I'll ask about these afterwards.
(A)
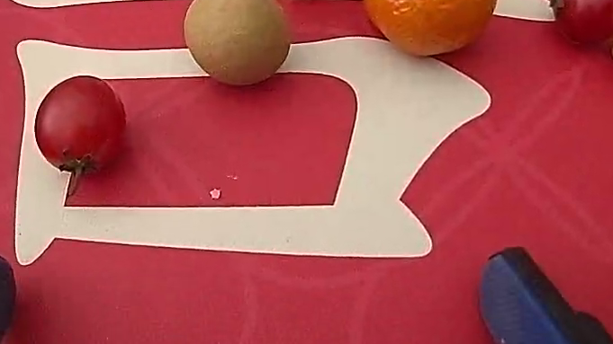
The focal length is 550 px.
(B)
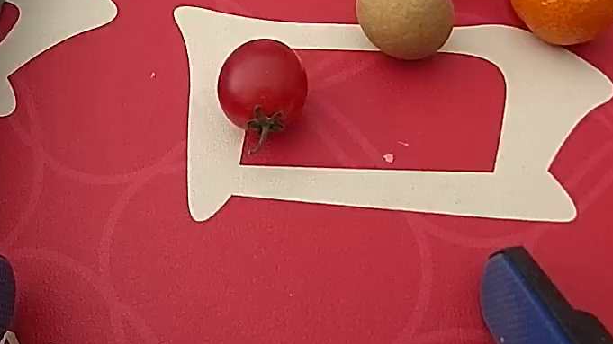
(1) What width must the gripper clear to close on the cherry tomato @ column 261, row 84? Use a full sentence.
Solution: The cherry tomato @ column 261, row 84 is approximately 0.021 meters in width.
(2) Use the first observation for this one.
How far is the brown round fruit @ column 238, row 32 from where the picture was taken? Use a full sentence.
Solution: The camera sees the brown round fruit @ column 238, row 32 at a depth of 0.128 meters.
